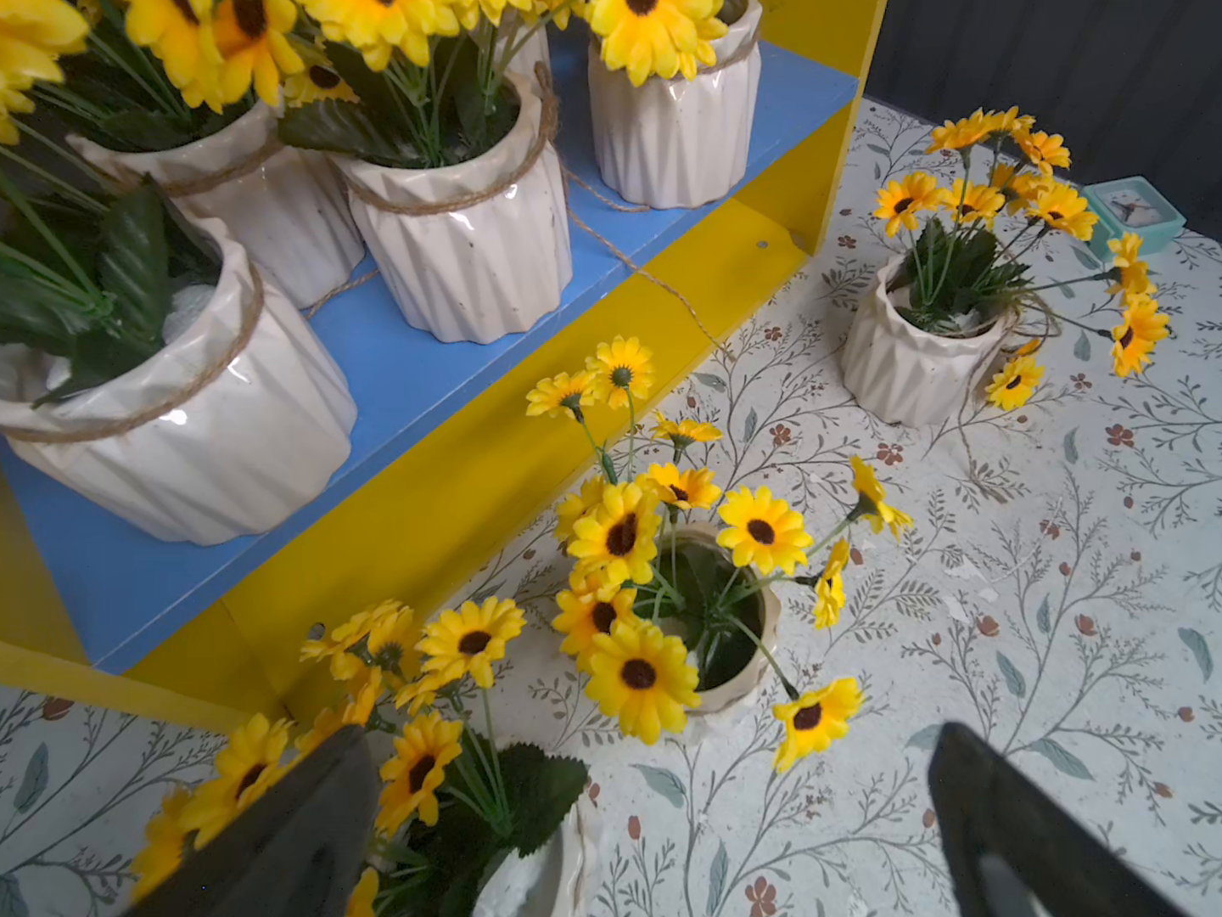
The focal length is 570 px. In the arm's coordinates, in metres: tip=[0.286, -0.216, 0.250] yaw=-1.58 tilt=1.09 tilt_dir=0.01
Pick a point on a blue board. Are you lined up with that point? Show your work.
Blue board: pixel (403, 379)
Spot straight below the gripper: (663, 828)
Gap right in the image ≈ -0.113 m
Gap up in the image ≈ 0.152 m
Image right, in the arm's axes = (cos(yaw), sin(yaw)) = (cos(-1.58), sin(-1.58)) = (-0.009, -1.000)
Image up, in the arm's axes = (-sin(yaw), cos(yaw)) = (1.000, -0.009)
Move = gap right × image right + gap up × image up = -0.113 × (-0.009, -1.000) + 0.152 × (1.000, -0.009) = (0.153, 0.112) m
Target = tip + move = (0.286, -0.216) + (0.153, 0.112) = (0.439, -0.104) m
Distance to move = √(0.153² + 0.112²) = 0.190 m
Lined up (within 0.02 m)? 0.190 ≥ 0.02, so no
